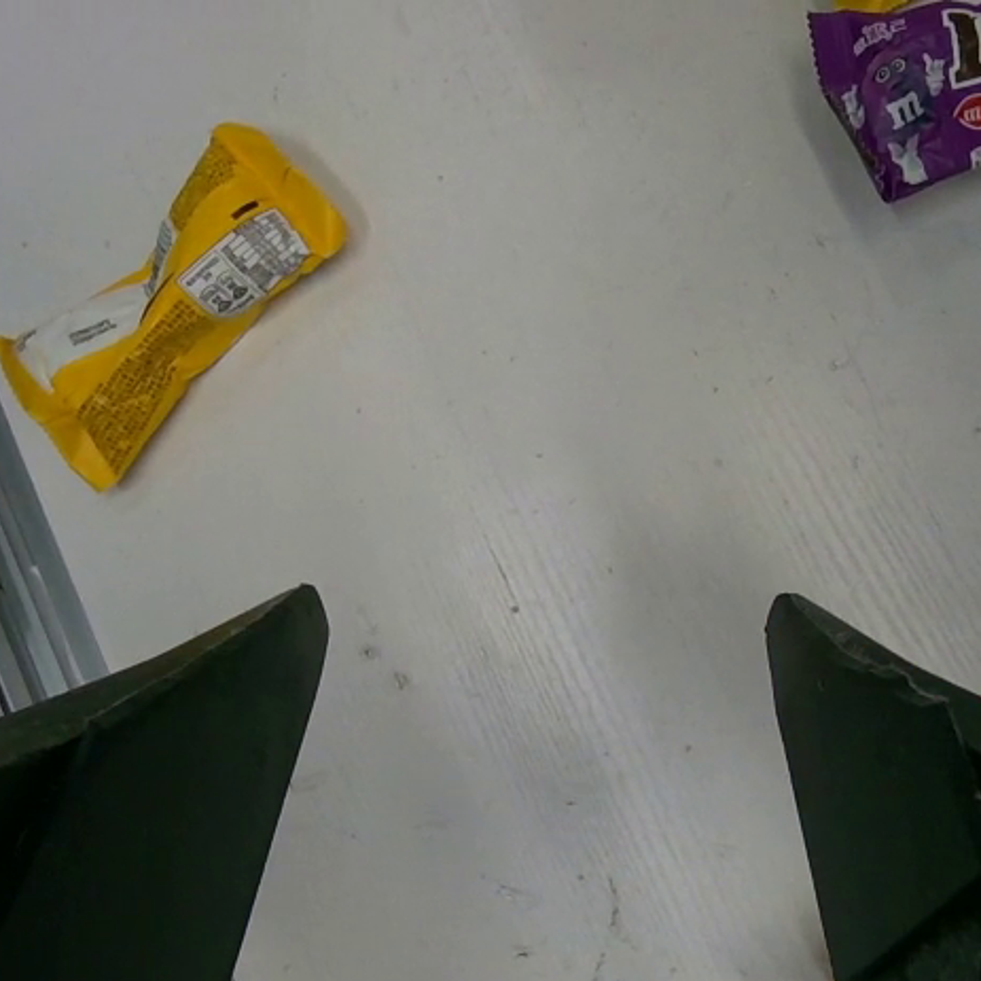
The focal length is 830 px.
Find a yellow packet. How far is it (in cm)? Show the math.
Position in the image: (100, 376)
Endpoints: (42, 424), (297, 169)
Size in the image = √((297 − 42)² + (424 − 169)²) = 361 px
Real size ≈ 12.8 cm
Distance from the camera = focal length × real size / size in the image = 830 × 12.8 / 361 = 29.4 cm
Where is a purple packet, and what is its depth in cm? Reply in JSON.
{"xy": [943, 90], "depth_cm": 23.1}
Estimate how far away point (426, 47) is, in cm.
29.2
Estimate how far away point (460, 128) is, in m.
0.289
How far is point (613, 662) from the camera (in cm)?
27.4
